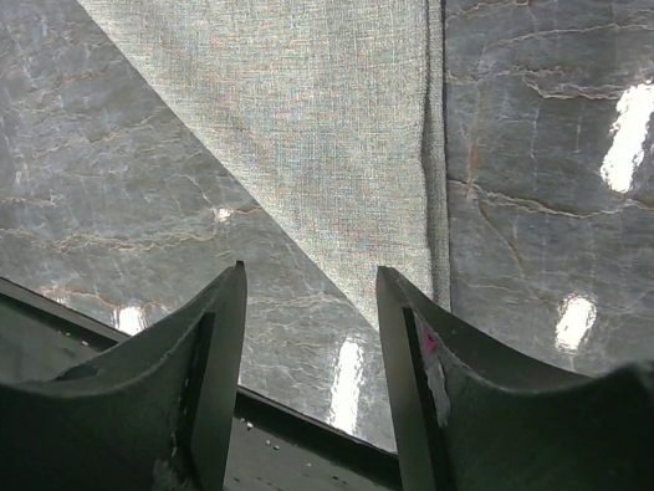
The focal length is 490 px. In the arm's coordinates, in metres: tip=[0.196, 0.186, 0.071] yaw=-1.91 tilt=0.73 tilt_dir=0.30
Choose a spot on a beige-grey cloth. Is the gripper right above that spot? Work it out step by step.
Beige-grey cloth: at (282, 27)
Where the gripper would land: (379, 222)
Gap right in the picture ~ -0.041 m
Gap up in the picture ~ 0.075 m
Picture right, in the arm's axes = (cos(yaw), sin(yaw)) = (cos(-1.91), sin(-1.91)) = (-0.333, -0.943)
Picture up, in the arm's axes = (-sin(yaw), cos(yaw)) = (0.943, -0.333)
Move = gap right * picture right + gap up * picture up = -0.041 * (-0.333, -0.943) + 0.075 * (0.943, -0.333) = (0.084, 0.014) m
Goal = tip + move = (0.196, 0.186) + (0.084, 0.014) = (0.280, 0.200) m
Distance to move = sqrt(0.084**2 + 0.014**2) = 0.085 m
Lined up (within 0.02 m)? 0.085 >= 0.02, so no
